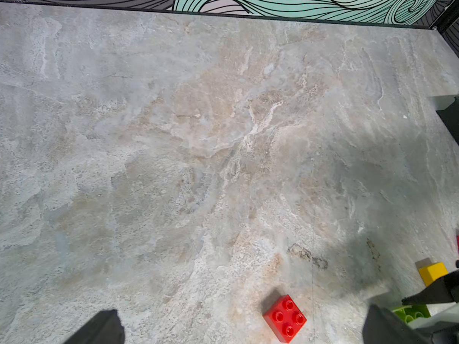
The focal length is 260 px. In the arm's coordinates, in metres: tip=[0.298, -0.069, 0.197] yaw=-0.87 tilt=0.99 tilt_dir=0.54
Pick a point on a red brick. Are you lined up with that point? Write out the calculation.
Red brick: pixel (285, 318)
Going straight down, the gripper lands at: (196, 322)
Error right in the picture: about 0.091 m
Error up in the picture: about 0.003 m
Picture right, in the arm's axes = (cos(yaw), sin(yaw)) = (cos(-0.87), sin(-0.87)) = (0.645, -0.764)
Picture up, in the arm's axes = (-sin(yaw), cos(yaw)) = (0.764, 0.645)
Move = error right * picture right + error up * picture up = 0.091 * (0.645, -0.764) + 0.003 * (0.764, 0.645) = (0.061, -0.068) m
Target = tip + move = (0.298, -0.069) + (0.061, -0.068) = (0.359, -0.137) m
Length of the move = sqrt(0.061^2 + (-0.068)^2) = 0.091 m
Lined up (within 0.02 m)? 0.091 >= 0.02, so no
